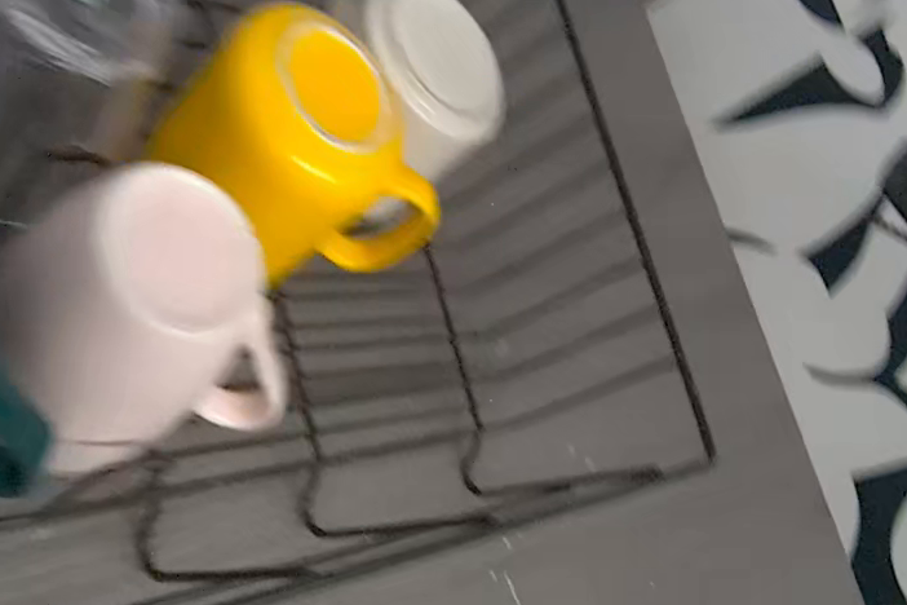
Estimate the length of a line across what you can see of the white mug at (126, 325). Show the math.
Real size ≈ 8.1 cm
Edges: (90, 182), (156, 441)
Size in pixels = sqrt((156 - 90)^2 + (441 - 182)^2) = 267 px
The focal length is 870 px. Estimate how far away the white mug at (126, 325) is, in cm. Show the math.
Distance from the camera = focal length * real size / size in pixels = 870 * 8.1 / 267 = 26.4 cm
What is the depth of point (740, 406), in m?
0.676
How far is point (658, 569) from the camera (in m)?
0.550
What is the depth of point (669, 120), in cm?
76.1
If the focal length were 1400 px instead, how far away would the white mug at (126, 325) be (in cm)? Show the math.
Distance from the camera = focal length * real size / size in pixels = 1400 * 8.1 / 267 = 42.5 cm
